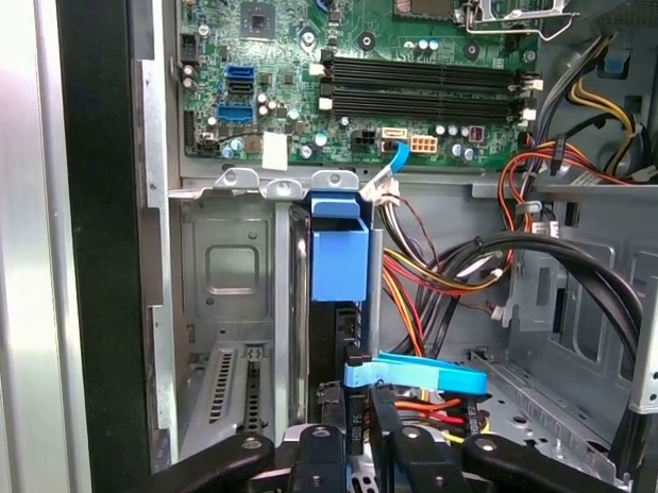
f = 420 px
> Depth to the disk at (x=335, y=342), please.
roughly 165 millimeters
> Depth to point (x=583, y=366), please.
roughly 258 millimeters
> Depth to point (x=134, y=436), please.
roughly 136 millimeters
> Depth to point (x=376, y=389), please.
roughly 146 millimeters
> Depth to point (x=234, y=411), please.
roughly 216 millimeters
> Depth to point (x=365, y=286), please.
roughly 160 millimeters
